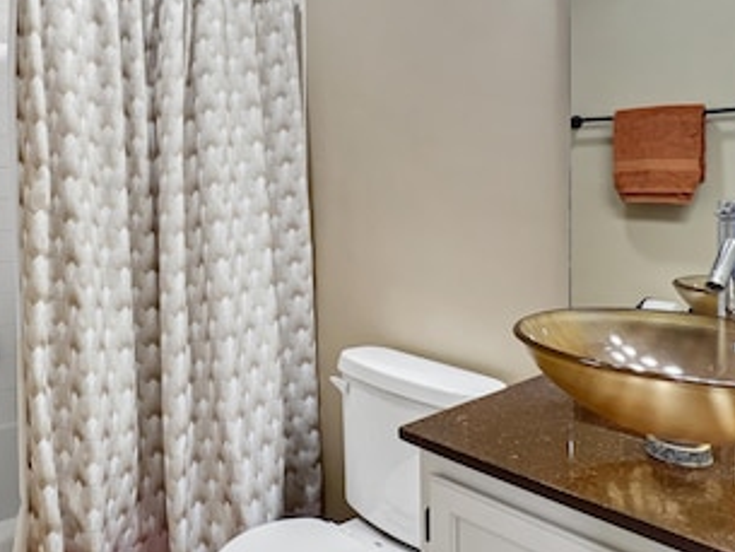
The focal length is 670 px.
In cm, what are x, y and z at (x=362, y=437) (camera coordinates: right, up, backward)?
(-3, -41, -187)

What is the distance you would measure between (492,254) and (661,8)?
0.65 m

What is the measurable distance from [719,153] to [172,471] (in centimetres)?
147

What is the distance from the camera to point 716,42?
1360mm

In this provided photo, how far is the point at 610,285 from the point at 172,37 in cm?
122

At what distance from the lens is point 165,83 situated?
1.70m

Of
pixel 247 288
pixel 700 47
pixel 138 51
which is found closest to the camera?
pixel 700 47

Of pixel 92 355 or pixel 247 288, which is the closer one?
pixel 92 355

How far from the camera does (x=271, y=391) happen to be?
6.60ft

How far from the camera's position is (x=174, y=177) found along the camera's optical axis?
172cm

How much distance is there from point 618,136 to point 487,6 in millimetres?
454

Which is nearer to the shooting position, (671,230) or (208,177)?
(671,230)

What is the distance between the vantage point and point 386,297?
1983 mm

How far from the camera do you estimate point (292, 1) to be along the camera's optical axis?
6.55 ft

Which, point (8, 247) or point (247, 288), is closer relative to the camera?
point (247, 288)

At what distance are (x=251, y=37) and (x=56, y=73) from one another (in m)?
0.63

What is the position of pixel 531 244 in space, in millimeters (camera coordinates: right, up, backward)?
(365, 88, -1678)

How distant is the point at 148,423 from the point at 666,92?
1.49 metres

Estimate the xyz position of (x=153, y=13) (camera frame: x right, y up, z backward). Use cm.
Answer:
(-59, 72, -167)

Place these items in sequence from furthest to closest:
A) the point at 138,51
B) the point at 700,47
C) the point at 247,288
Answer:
the point at 247,288 → the point at 138,51 → the point at 700,47

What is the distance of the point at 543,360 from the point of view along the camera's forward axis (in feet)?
3.48

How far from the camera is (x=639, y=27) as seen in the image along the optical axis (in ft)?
4.72

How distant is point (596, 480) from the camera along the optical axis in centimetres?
104
